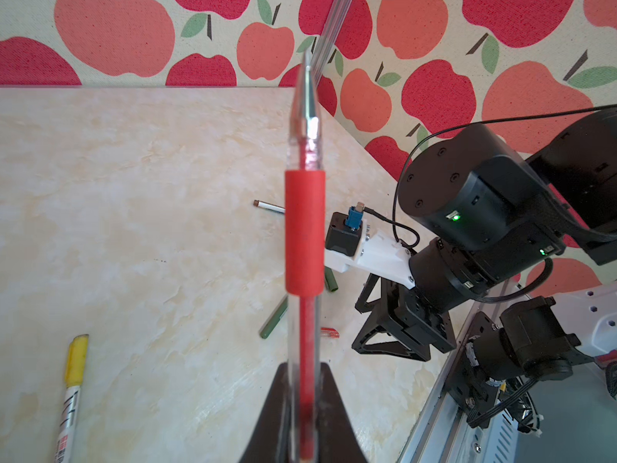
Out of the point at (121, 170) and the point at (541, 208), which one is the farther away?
point at (121, 170)
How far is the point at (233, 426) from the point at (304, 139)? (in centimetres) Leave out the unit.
30.1
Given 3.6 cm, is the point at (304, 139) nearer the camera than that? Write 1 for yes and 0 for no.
0
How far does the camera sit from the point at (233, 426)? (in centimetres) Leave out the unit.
26.6
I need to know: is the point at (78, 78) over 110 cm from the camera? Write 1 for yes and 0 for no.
0
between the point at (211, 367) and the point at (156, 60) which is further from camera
point at (156, 60)
